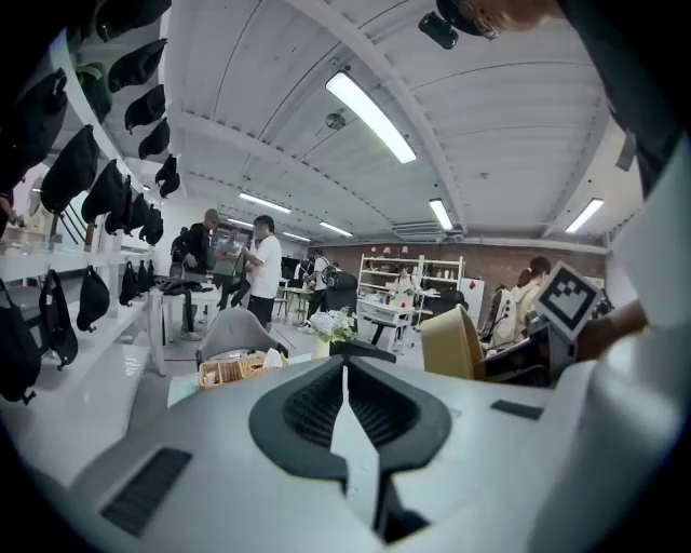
The spot at [342, 256] vs the spot at [259, 167]: how much deeper into the scene is the first, in metres?
approx. 3.2 m
Of the spot at [287, 129] and the spot at [423, 265], which lies nearer to the camera?
the spot at [287, 129]
Camera-to-spot at [408, 132] range, in metres?
approx. 1.5 m
distance from the spot at [342, 256] to the spot at [408, 132], in metres?
approx. 4.5 m
